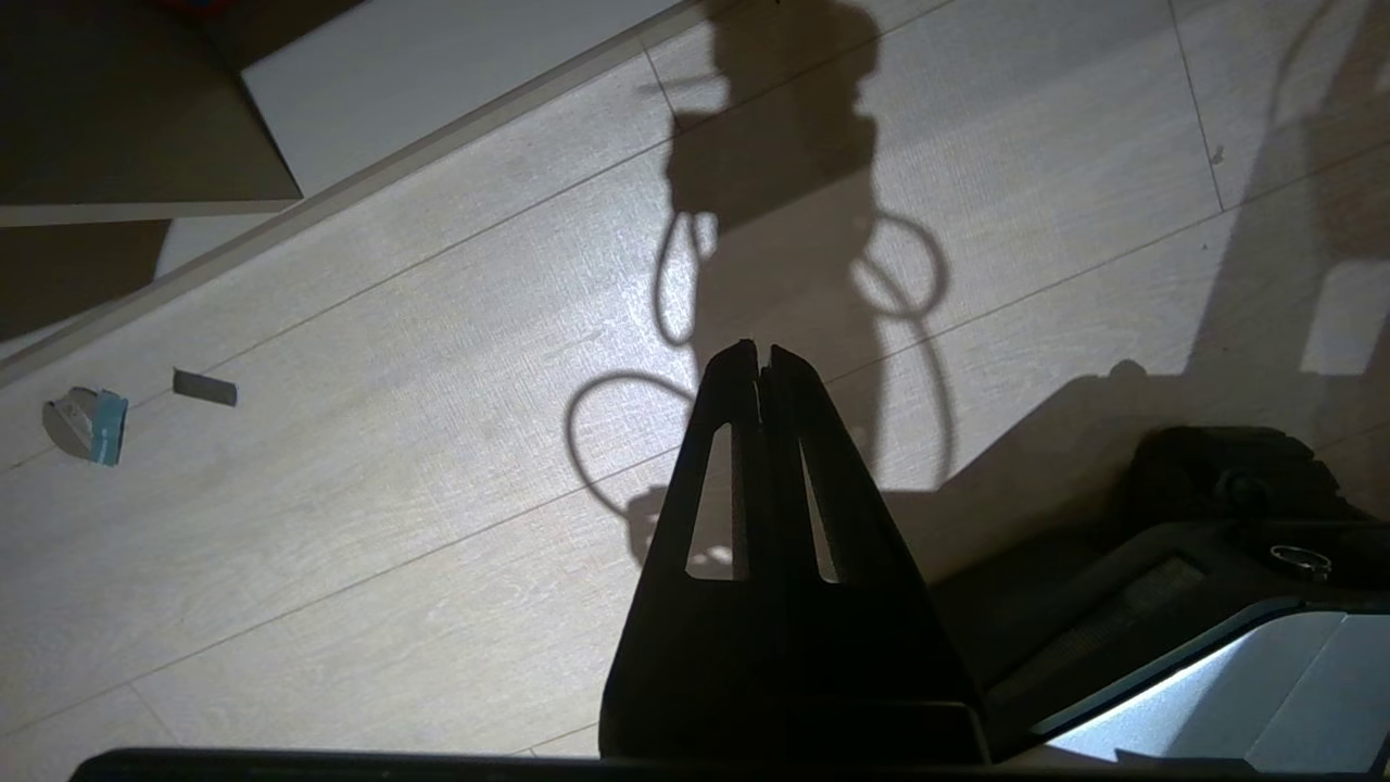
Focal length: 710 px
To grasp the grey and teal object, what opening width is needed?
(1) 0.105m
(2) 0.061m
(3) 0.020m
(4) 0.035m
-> (2)
